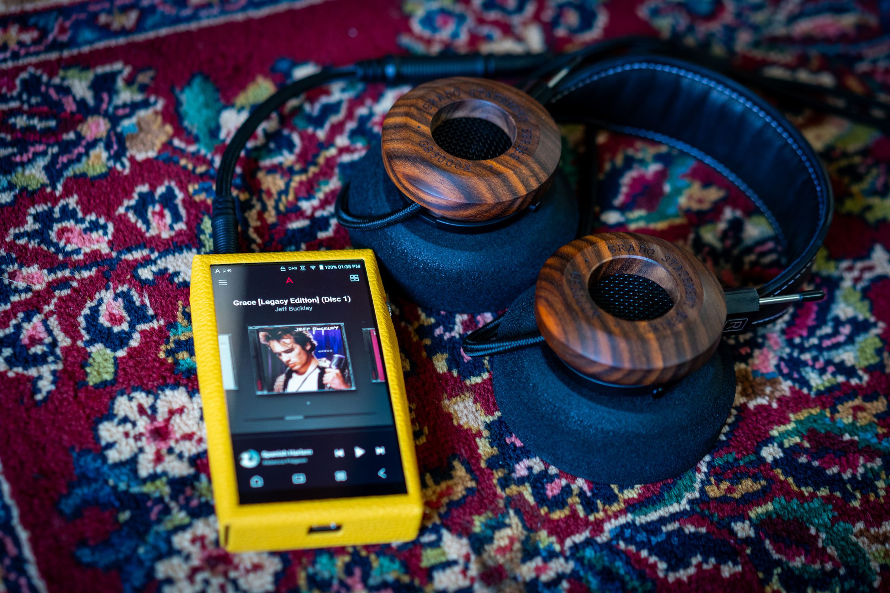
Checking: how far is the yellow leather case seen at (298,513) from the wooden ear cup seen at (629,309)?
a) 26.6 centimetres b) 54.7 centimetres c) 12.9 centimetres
c
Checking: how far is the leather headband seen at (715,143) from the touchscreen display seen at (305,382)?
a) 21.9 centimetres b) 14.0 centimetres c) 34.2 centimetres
a
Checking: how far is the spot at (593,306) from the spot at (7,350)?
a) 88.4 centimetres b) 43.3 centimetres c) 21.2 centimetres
c
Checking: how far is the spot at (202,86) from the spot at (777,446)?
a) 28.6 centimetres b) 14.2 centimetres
a
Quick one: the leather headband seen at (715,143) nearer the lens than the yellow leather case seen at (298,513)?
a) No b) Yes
a
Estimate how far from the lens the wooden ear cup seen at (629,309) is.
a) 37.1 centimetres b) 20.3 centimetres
a
